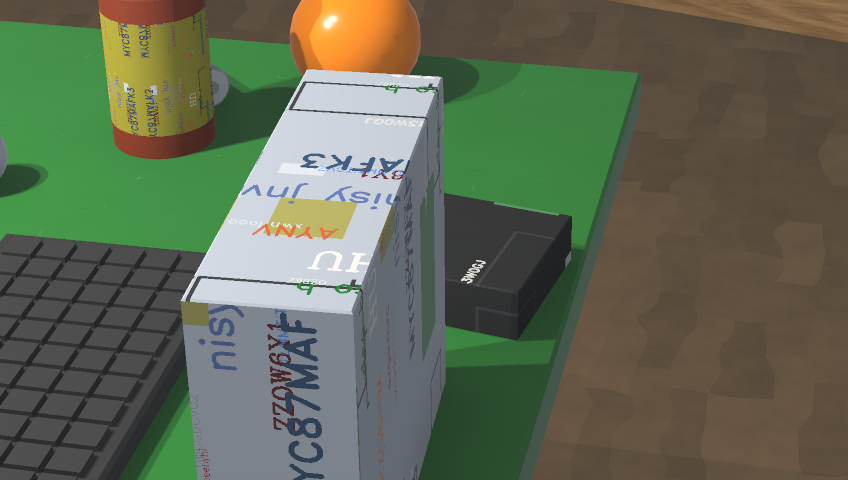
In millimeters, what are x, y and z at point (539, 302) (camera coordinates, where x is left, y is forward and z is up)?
(-58, 892, -32)

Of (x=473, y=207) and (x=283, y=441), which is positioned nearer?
(x=283, y=441)

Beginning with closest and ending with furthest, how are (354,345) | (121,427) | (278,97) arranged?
(354,345) < (121,427) < (278,97)

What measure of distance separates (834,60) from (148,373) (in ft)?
8.628

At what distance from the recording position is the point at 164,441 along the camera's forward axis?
31.47 inches

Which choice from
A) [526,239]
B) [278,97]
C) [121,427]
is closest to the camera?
[121,427]

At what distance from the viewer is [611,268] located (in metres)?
2.618

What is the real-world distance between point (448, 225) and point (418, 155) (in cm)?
20.8

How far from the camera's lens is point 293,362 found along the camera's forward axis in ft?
1.993

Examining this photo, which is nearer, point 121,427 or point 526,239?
point 121,427

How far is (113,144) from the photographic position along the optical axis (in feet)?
3.489

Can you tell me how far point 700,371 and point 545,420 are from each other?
5.143 ft

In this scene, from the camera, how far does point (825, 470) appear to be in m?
2.184

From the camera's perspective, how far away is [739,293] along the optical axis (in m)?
2.552

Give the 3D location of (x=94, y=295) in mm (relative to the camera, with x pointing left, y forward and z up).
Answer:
(164, 878, -28)

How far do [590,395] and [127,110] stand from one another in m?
1.385

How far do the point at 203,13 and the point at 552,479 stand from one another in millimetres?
1260

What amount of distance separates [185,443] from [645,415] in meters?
1.551

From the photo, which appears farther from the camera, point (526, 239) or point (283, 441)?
point (526, 239)

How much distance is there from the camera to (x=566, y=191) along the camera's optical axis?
100.3 cm

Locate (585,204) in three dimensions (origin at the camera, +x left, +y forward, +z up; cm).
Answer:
(-9.1, 99.0, 2.0)

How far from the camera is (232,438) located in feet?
2.061

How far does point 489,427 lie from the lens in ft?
2.642
